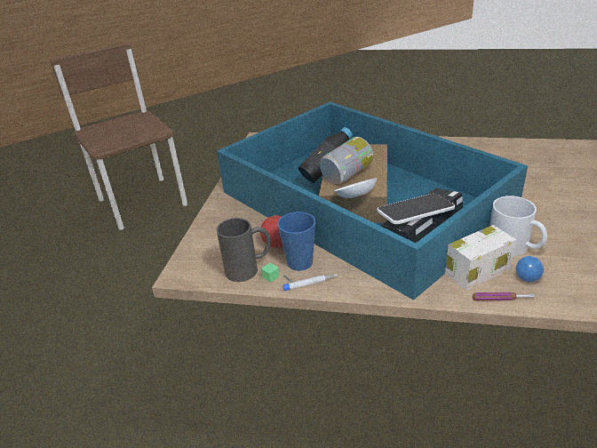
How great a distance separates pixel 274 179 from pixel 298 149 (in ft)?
1.101

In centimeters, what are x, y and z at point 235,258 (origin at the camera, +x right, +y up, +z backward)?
(-12.2, -6.7, -102.8)

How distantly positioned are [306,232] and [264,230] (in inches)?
3.63

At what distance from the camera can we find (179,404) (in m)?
1.931

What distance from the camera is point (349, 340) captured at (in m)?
2.127

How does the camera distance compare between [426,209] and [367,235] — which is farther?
[426,209]

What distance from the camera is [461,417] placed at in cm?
179.8

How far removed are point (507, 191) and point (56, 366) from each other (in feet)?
6.108

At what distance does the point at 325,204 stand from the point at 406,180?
36.5 centimetres

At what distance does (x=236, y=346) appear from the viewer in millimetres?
2146

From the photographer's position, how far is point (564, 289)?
97.6 cm

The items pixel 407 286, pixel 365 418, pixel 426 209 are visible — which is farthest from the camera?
pixel 365 418

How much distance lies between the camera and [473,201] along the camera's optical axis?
1.028 m

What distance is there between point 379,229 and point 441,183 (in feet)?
1.365

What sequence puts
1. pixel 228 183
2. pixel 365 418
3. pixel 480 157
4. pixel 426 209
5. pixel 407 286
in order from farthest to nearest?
pixel 365 418
pixel 228 183
pixel 480 157
pixel 426 209
pixel 407 286

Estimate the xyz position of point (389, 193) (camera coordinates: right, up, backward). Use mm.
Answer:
(226, 76, -1295)

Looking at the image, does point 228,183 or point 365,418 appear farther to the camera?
point 365,418

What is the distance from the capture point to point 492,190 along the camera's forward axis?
105.5 cm

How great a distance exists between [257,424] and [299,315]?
547 mm

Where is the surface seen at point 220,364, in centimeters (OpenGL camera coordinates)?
(-30.6, -55.4, -207.2)

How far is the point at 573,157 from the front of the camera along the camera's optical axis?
1383 mm

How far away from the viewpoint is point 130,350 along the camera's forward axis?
7.120ft

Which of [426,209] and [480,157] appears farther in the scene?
[480,157]
